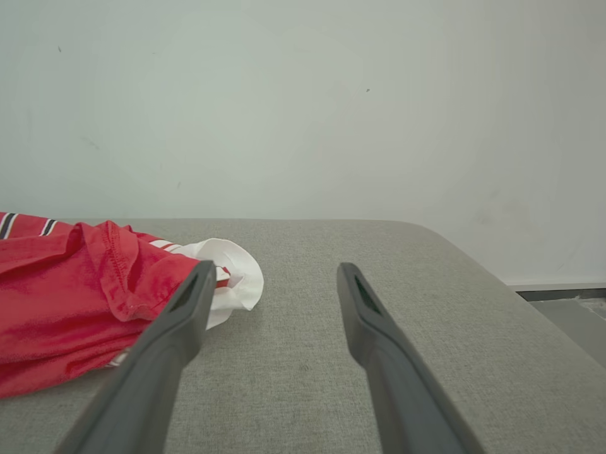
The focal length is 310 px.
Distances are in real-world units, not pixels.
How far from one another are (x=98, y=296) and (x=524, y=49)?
0.80 metres

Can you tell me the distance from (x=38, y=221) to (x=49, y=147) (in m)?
0.41

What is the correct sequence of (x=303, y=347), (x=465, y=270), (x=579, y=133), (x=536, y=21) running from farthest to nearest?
(x=579, y=133) → (x=536, y=21) → (x=465, y=270) → (x=303, y=347)

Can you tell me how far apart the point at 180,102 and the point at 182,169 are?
0.12 meters

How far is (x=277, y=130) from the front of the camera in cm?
58.8

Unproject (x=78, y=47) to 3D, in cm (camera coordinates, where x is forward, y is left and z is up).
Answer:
(47.4, 37.1, 29.8)

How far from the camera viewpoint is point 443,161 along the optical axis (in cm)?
68.0

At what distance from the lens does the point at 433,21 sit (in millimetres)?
555

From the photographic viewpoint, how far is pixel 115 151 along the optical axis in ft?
1.81

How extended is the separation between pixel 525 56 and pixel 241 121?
56.4 cm

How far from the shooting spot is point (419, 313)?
29.6 cm

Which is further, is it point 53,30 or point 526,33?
point 526,33

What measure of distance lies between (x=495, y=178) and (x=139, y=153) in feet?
2.49

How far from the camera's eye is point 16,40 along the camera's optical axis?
453 mm

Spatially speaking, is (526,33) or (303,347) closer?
(303,347)

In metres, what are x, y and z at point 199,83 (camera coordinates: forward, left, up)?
(0.530, 0.183, 0.253)

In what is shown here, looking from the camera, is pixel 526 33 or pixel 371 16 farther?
pixel 526 33

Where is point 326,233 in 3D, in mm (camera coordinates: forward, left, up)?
(431, -31, -9)

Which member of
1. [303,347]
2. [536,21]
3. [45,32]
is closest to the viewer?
[303,347]

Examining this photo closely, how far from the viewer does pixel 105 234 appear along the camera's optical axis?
0.22 meters

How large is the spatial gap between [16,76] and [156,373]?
67.5 centimetres

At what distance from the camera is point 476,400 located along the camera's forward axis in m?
0.22

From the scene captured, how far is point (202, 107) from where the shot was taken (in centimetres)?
54.7
